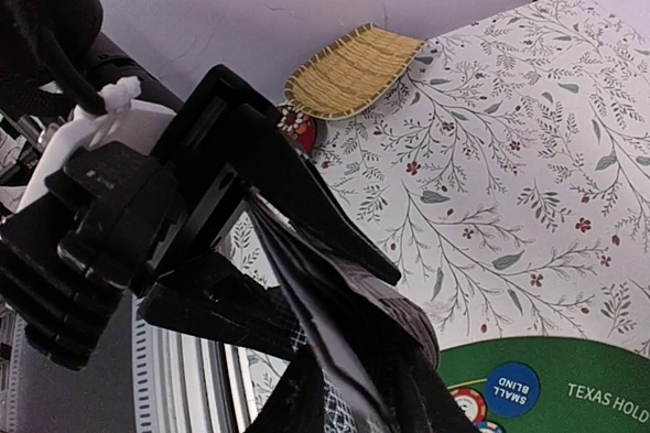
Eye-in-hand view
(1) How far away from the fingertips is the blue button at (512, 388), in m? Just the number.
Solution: 0.254
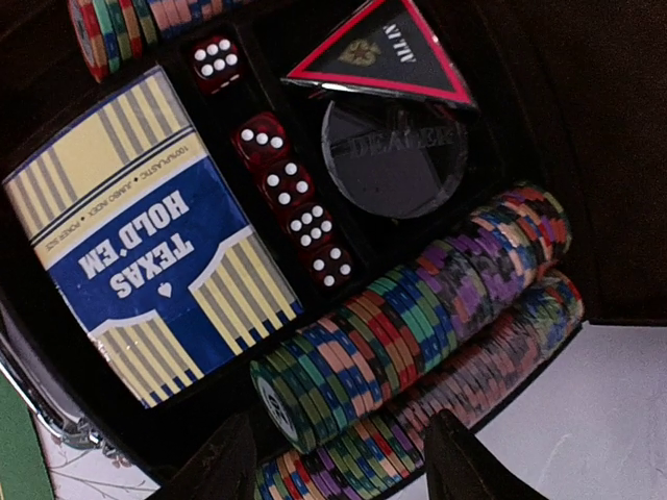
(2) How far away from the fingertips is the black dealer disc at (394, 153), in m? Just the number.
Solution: 0.097
